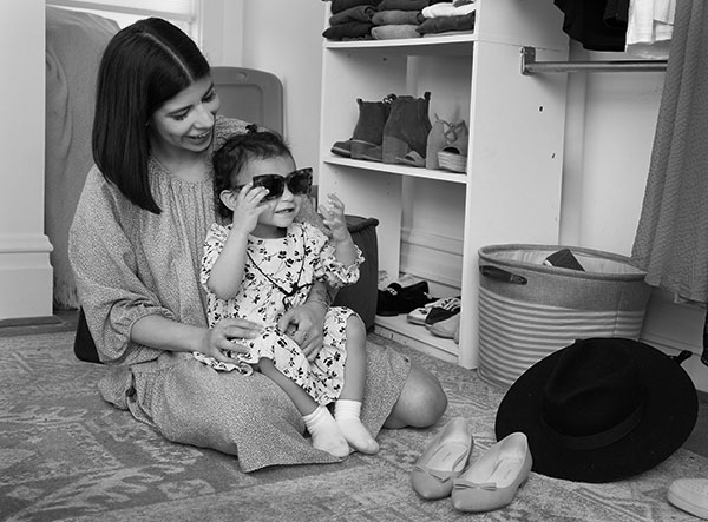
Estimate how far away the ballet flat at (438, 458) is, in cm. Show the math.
Edges: (465, 419), (421, 497)
Physical size ≈ 15.9 cm
Size in pixels = sqrt((465 - 421)^2 + (497 - 419)^2) = 90 px
Focal length ≈ 1020 px
Depth = focal length * physical size / size in pixels = 1020 * 15.9 / 90 = 180.2 cm
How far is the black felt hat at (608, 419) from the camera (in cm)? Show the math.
Edges: (496, 412), (698, 412)
Physical size ≈ 36.1 cm
Size in pixels = 698 - 496 = 202 px
Depth = focal length * physical size / size in pixels = 1020 * 36.1 / 202 = 182.3 cm
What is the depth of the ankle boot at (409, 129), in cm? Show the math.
Edges: (426, 91), (417, 166)
Physical size ≈ 21.5 cm
Size in pixels = sqrt((426 - 417)^2 + (166 - 91)^2) = 76 px
Depth = focal length * physical size / size in pixels = 1020 * 21.5 / 76 = 288.6 cm
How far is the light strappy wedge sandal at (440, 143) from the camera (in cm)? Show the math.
Edges: (443, 119), (430, 169)
Physical size ≈ 14.0 cm
Size in pixels = sqrt((443 - 430)^2 + (169 - 119)^2) = 52 px
Depth = focal length * physical size / size in pixels = 1020 * 14.0 / 52 = 274.6 cm
